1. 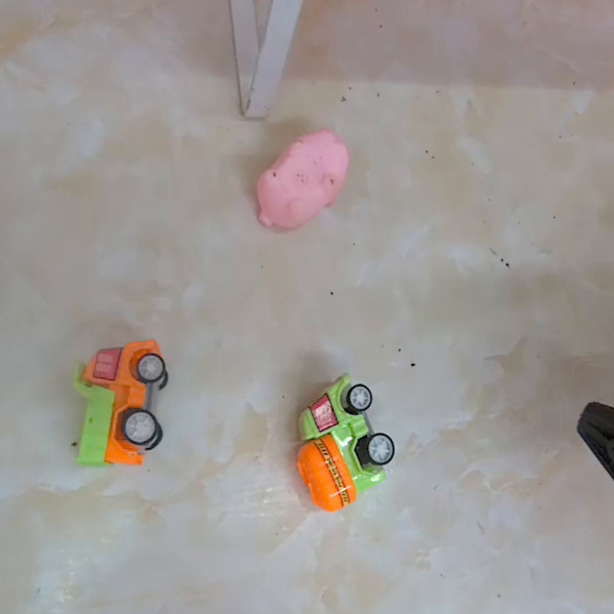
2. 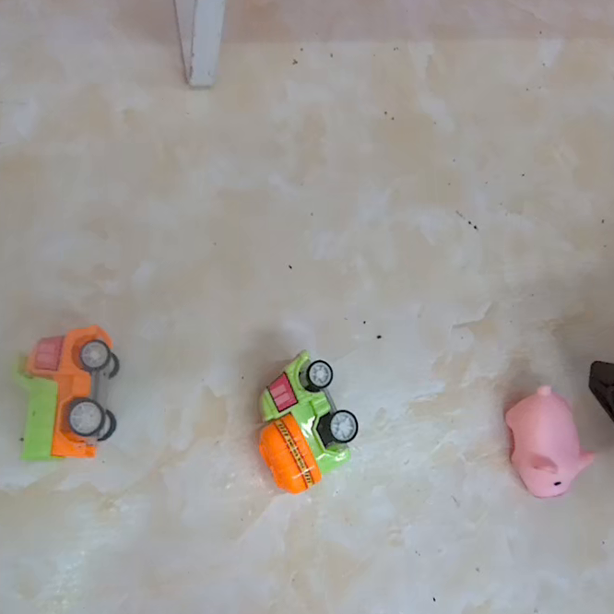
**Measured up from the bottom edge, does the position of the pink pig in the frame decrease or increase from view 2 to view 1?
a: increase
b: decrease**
a

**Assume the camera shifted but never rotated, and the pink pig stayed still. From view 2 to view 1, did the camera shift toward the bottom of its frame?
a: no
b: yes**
b

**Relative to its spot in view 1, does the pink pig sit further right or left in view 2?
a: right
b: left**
a

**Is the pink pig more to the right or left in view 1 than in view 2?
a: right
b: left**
b

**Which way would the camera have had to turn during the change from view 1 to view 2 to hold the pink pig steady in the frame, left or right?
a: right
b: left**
a

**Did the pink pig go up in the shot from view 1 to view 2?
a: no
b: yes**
a

